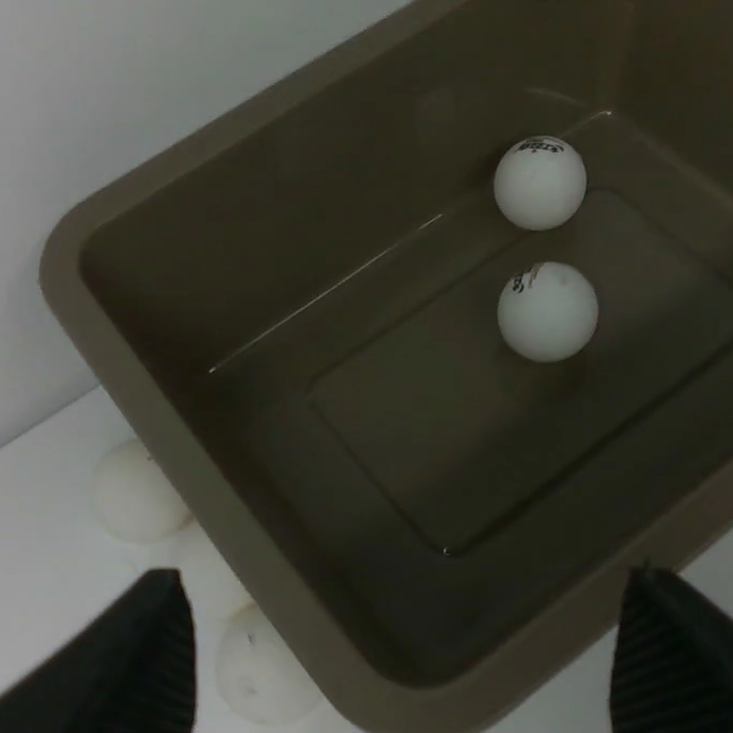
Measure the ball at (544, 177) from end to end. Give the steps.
Physical span ≈ 3.8 cm
Edge pixels: (506, 216), (573, 149)
Apparent span = √((573 - 506)² + (216 - 149)²) = 95 px
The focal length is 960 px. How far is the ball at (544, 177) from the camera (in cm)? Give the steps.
Depth = focal length · physical span / apparent span = 960 · 3.8 / 95 = 38.4 cm
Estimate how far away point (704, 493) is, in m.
0.27
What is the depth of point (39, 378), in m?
0.40
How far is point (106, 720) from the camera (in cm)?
8.6
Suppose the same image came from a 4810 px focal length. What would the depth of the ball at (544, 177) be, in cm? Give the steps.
Depth = focal length · physical span / apparent span = 4810 · 3.8 / 95 = 192.4 cm
